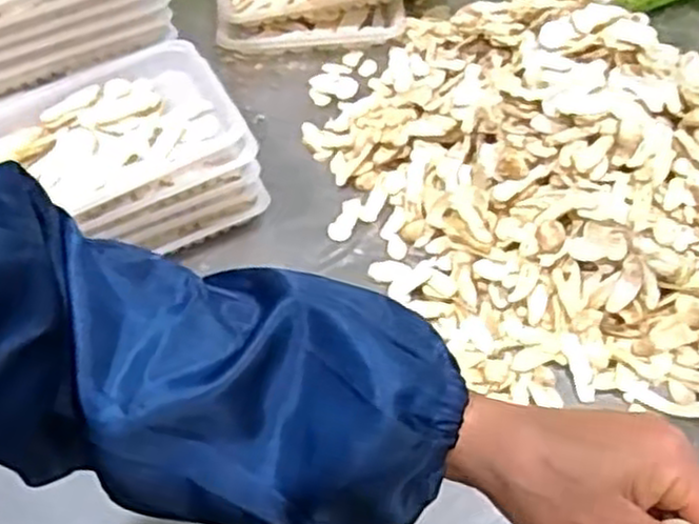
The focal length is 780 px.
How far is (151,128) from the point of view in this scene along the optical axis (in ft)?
2.25

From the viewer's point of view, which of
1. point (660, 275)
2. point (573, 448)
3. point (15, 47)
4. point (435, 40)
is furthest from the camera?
point (435, 40)

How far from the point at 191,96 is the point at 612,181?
371mm

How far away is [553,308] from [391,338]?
1.129 feet

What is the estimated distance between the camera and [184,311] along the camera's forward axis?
1.082 feet

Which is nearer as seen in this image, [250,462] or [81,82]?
[250,462]

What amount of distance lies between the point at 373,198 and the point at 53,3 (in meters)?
0.31

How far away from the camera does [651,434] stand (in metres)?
0.30

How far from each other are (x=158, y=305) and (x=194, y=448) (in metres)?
0.06

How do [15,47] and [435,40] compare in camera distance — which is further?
[435,40]

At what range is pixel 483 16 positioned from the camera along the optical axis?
0.80m

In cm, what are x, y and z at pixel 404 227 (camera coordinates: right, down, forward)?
(5.1, -3.0, 71.9)

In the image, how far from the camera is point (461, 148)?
0.74 m

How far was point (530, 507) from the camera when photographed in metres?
0.30

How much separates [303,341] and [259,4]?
65.8 centimetres

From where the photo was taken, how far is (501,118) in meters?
0.70

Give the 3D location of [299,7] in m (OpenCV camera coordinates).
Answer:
(-0.052, -0.272, 0.876)

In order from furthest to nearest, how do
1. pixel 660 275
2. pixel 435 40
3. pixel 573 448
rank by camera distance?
1. pixel 435 40
2. pixel 660 275
3. pixel 573 448

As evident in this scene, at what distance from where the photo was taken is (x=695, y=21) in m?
0.87

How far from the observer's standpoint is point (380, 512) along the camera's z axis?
308mm

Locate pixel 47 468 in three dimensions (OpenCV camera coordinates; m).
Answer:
(-0.141, 0.098, 0.372)

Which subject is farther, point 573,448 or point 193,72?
point 193,72

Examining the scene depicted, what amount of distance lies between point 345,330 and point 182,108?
0.45m
